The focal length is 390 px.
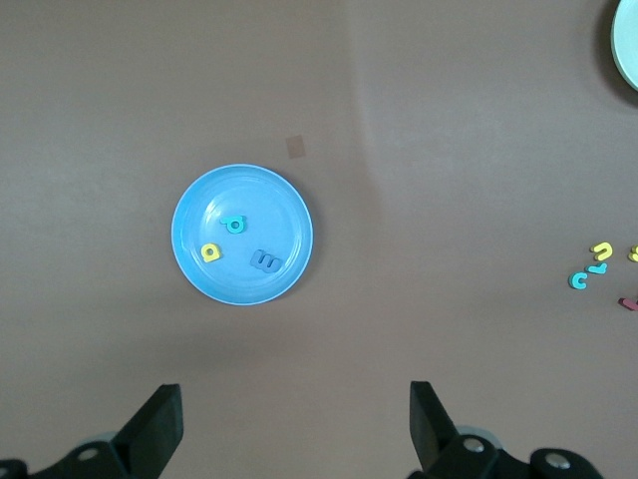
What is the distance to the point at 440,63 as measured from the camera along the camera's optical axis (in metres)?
0.540

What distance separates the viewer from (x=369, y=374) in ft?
1.916

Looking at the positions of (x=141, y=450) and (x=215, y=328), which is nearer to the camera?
(x=141, y=450)

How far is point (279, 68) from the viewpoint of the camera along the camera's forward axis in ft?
1.775

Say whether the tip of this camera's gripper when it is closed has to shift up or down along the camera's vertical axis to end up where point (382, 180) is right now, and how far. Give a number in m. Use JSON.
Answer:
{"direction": "up", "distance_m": 0.154}

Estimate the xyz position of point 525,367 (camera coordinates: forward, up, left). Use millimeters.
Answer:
(583, -188, -310)

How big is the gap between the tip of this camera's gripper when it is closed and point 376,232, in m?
0.416

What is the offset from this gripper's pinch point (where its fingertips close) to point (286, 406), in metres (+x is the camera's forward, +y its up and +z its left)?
(0.425, -0.187, 0.044)

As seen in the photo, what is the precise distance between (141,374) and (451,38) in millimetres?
669

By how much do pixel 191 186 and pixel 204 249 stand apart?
0.093 m

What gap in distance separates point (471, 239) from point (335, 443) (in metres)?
0.373

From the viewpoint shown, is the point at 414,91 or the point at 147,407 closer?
the point at 147,407

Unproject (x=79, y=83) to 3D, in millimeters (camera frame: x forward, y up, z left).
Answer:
(544, 228, 345)

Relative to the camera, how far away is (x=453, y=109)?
546 mm

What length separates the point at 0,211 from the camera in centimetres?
56.1

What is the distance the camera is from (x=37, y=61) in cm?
54.2

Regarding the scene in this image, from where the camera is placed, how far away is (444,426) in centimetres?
11.5

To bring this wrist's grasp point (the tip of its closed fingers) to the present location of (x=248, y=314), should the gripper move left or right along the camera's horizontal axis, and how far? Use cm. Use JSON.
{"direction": "left", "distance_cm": 9.9}

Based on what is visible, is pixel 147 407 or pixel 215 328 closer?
pixel 147 407

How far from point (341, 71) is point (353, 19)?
0.237ft

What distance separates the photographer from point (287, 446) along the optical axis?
596 millimetres

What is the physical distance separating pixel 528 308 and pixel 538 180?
190 millimetres

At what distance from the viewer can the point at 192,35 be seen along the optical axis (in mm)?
537

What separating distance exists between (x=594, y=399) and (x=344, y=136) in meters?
0.552

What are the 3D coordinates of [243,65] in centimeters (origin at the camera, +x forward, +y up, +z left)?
(54.1, 25.1, 11.0)
